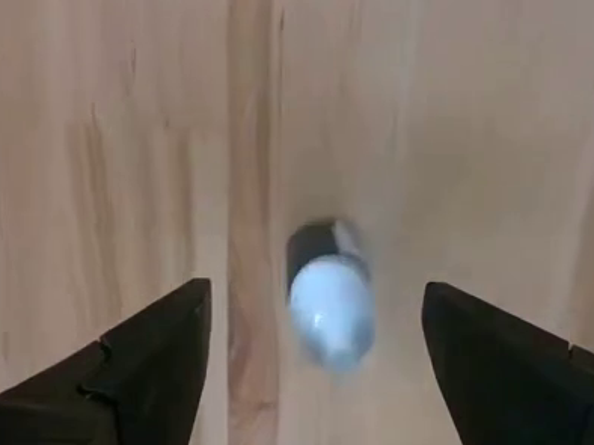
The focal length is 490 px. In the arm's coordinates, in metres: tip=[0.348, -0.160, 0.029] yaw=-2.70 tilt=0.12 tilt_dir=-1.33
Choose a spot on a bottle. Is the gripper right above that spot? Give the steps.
Bottle: at (330, 308)
Where the gripper would land: (327, 306)
Offset right in the image ≈ 0.000 m
Offset up in the image ≈ 0.003 m
Image right, in the arm's axes = (cos(yaw), sin(yaw)) = (cos(-2.70), sin(-2.70)) = (-0.904, -0.427)
Image up, in the arm's axes = (-sin(yaw), cos(yaw)) = (0.427, -0.904)
Move = offset right × image right + offset up × image up = 0.000 × (-0.904, -0.427) + 0.003 × (0.427, -0.904) = (0.001, -0.003) m
Target = tip + move = (0.348, -0.160) + (0.001, -0.003) = (0.349, -0.163) m
Length of the move = √(0.001² + (-0.003)²) = 0.003 m
Lined up (within 0.02 m)? 0.003 < 0.02, so yes
